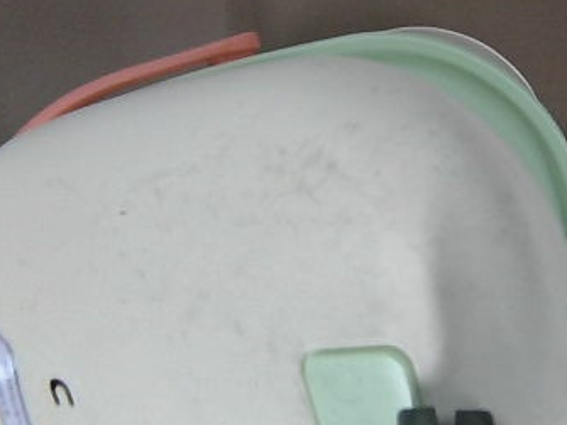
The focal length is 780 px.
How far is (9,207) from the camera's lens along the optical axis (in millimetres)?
235

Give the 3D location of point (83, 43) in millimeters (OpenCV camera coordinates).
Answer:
(-100, -86, 408)

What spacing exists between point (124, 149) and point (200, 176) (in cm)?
2.7

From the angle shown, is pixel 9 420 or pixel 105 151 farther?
pixel 9 420

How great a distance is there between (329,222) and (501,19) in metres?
0.21

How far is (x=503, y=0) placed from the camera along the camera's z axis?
34.7 centimetres

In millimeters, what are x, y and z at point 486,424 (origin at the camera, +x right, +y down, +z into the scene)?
(39, 41, 149)

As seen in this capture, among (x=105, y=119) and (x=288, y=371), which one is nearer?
(x=288, y=371)

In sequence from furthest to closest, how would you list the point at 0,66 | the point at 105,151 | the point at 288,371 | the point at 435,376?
the point at 0,66 → the point at 105,151 → the point at 288,371 → the point at 435,376

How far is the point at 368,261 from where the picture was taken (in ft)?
0.57

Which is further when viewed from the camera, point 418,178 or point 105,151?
point 105,151

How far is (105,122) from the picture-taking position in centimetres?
22.2

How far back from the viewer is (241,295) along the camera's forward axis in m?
0.19

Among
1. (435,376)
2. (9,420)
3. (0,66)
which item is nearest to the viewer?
(435,376)

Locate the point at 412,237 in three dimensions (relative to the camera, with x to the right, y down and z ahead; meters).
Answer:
(0.028, 0.006, 0.170)

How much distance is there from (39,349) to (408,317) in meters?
0.12

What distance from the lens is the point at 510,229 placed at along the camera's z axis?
17.5cm

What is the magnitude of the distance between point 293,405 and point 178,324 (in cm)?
3.8

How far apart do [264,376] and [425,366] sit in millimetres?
44

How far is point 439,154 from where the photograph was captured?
0.17 meters

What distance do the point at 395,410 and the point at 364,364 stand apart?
0.039ft

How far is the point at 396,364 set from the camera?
6.66 inches

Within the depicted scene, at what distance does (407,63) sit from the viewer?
0.772ft
